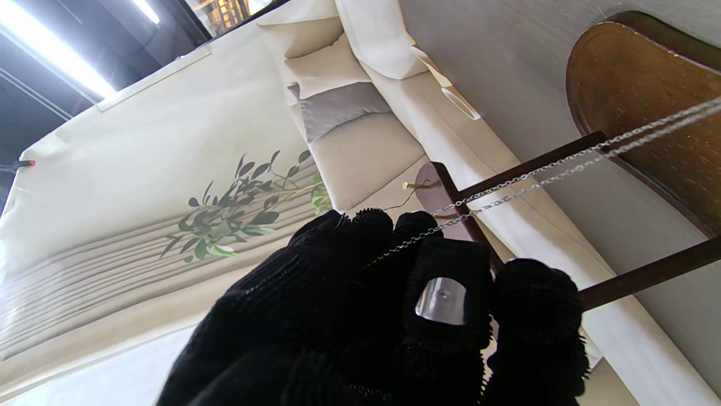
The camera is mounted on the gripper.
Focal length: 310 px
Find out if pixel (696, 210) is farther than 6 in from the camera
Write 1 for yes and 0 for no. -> 1
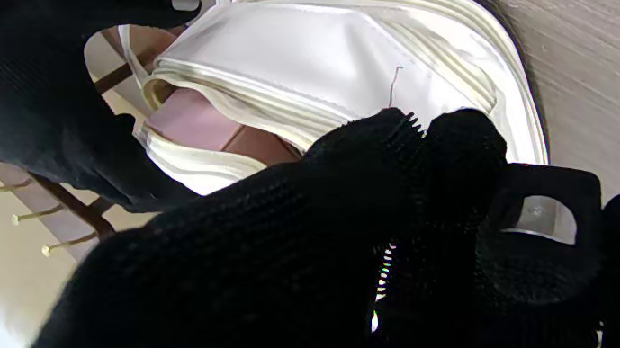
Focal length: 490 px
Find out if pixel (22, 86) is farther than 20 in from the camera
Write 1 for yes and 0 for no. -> 0
